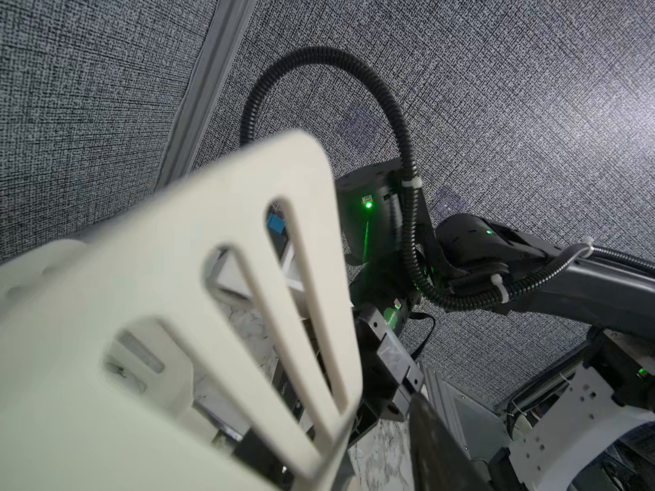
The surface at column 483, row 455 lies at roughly 579 mm from the camera.
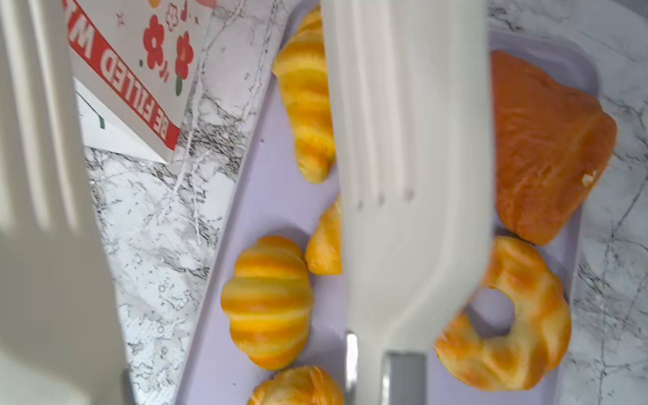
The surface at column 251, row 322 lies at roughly 292 mm from the camera.
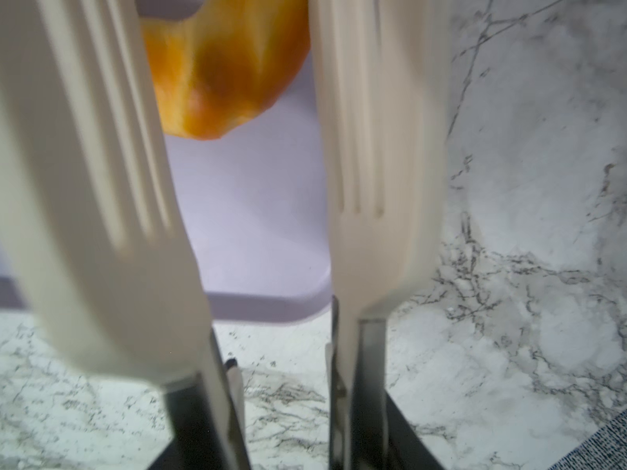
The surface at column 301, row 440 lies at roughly 216 mm from the camera.
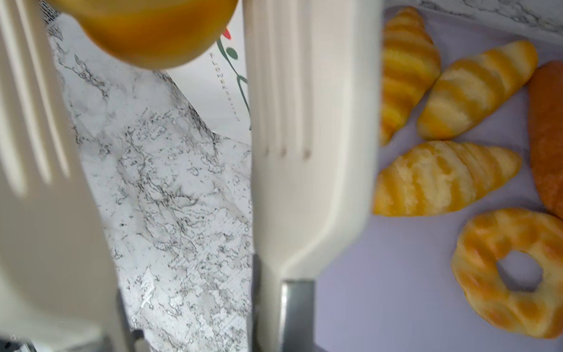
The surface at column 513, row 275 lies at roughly 354 mm from the camera.
